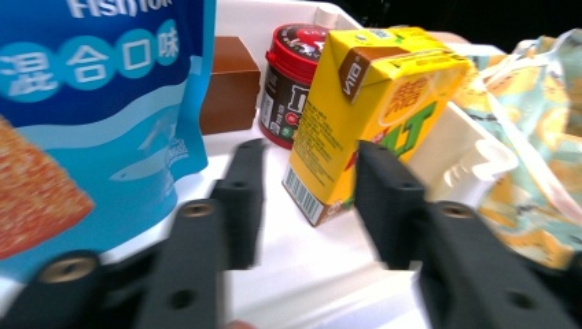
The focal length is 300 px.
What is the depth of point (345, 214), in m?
0.20
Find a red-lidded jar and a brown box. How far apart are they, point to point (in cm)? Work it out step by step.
Red-lidded jar: pixel (295, 81), depth ≈ 19.4 cm
Brown box: pixel (229, 81), depth ≈ 19.9 cm
Gap in the image plane ≈ 4.4 cm
Depth gap = 19.9 − 19.4 = 0.5 cm
Straight-line distance = √(gap in the image plane² + depth gap²) = √(4.4² + 0.5²) = 4.4 cm
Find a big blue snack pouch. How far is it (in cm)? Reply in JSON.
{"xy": [88, 103], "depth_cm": 9.9}
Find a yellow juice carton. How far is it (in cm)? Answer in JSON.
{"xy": [371, 103], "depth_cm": 12.7}
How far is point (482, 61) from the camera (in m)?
0.21
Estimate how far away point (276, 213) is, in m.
0.19
